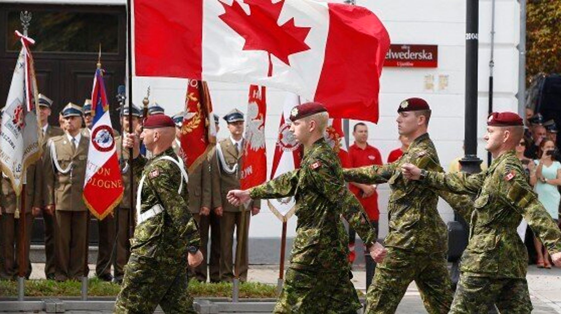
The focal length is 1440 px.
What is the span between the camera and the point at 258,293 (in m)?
15.7

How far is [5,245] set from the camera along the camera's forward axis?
1675 centimetres

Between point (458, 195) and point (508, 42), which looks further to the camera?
point (508, 42)

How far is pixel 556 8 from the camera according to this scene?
32250 millimetres

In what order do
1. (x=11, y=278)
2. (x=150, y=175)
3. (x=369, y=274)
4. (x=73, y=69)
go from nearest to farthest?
(x=150, y=175) → (x=369, y=274) → (x=11, y=278) → (x=73, y=69)

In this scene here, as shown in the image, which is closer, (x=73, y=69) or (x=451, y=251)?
(x=451, y=251)

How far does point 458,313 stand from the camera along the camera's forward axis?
35.0ft

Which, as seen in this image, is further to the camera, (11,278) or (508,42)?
(508,42)

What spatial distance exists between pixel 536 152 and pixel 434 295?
9.43 meters

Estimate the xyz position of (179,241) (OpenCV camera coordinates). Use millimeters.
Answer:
(-790, 660, 11320)

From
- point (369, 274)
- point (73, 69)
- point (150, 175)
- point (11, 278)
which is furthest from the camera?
point (73, 69)

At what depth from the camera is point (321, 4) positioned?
14.1m

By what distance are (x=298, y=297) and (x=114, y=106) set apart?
894 cm

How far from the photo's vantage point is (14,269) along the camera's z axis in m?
16.7

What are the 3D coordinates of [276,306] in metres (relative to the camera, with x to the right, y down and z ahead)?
(-0.03, 1.12, 10.80)

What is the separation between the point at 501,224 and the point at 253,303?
476 centimetres

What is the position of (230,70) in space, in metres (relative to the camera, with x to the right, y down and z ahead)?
(-0.47, -0.82, 13.62)

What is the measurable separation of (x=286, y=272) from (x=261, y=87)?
15.3 ft

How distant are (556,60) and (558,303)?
710 inches

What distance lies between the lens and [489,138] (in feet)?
36.1

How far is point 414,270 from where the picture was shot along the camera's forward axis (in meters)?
11.7

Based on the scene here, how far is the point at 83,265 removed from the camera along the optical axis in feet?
50.6

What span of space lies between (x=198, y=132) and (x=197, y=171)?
209 centimetres
